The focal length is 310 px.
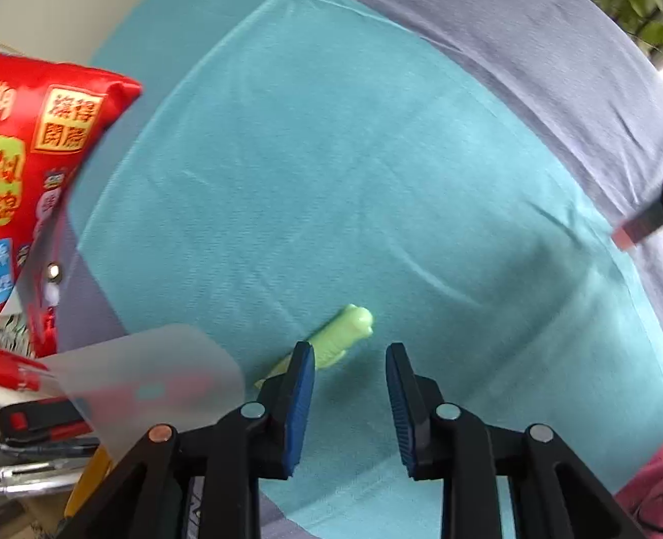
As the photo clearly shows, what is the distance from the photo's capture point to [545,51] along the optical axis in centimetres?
11.1

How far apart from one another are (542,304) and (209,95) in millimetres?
211

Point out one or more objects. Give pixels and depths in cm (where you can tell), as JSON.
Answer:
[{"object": "teal cloth", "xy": [351, 170], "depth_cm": 13.9}, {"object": "clear plastic case", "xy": [148, 384]}]

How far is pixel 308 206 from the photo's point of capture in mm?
144

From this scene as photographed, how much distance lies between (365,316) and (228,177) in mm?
99

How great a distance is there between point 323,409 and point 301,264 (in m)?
0.074

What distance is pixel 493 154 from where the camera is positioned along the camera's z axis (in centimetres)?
12.4

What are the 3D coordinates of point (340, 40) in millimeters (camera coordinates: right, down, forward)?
(3, -125, 136)

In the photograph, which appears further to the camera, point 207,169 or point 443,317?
point 207,169

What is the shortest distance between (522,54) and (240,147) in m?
0.163

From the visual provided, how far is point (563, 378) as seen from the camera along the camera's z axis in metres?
0.117

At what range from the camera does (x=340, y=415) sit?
14.4 centimetres

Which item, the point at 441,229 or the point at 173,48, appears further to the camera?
the point at 173,48

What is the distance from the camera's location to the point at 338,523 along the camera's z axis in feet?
0.479

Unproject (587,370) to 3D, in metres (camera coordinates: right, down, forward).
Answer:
(0.131, 0.052, 0.113)

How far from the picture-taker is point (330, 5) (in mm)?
136

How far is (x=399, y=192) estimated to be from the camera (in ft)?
0.441
